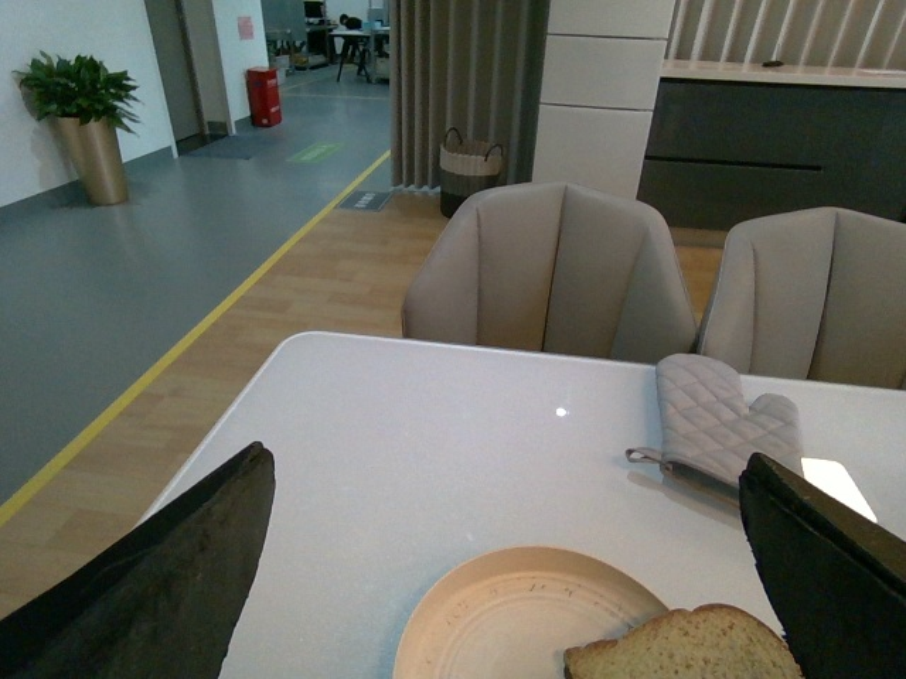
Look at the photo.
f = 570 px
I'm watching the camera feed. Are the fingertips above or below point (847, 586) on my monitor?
The fingertips appear above point (847, 586) in the photo.
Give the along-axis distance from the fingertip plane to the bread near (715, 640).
Something like 15.6 cm.
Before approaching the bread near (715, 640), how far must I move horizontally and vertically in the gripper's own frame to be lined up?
Move 17.3 cm to the right and 29.8 cm down.
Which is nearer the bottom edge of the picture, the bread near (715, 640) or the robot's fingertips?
The bread near (715, 640) is closer to the bottom edge than the robot's fingertips.
